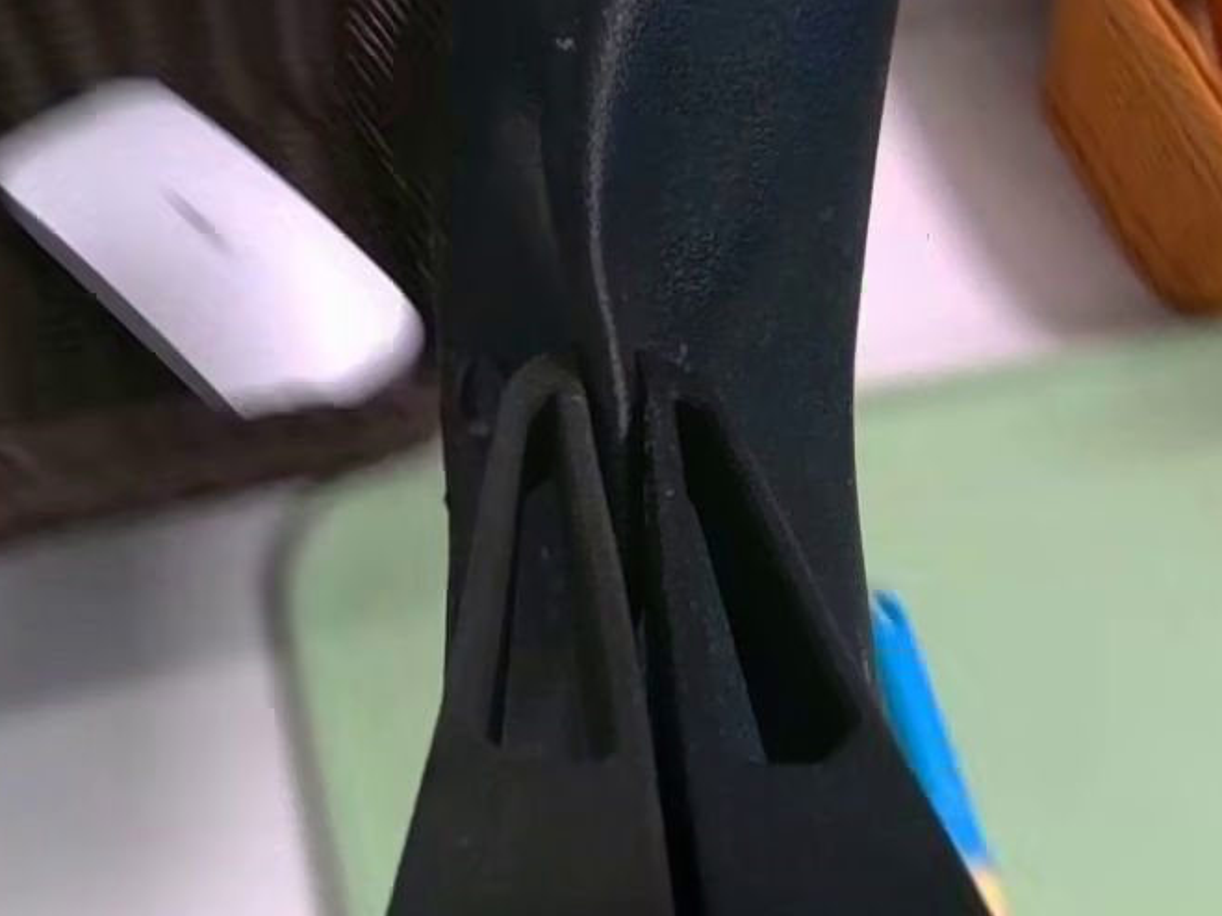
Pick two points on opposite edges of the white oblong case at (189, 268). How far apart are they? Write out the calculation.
True size ≈ 6.4 cm
Opposite edges: (131, 331), (279, 174)
Apparent size = √((279 − 131)² + (331 − 174)²) = 216 px
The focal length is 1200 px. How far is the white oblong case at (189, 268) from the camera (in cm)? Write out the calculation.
Distance from the camera = focal length × true size ÷ apparent size = 1200 × 6.4 ÷ 216 = 35.6 cm
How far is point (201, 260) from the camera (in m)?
0.330
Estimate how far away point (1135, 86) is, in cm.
40.2
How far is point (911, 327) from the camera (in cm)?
41.7
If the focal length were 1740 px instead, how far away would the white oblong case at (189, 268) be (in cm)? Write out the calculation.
Distance from the camera = focal length × true size ÷ apparent size = 1740 × 6.4 ÷ 216 = 51.6 cm
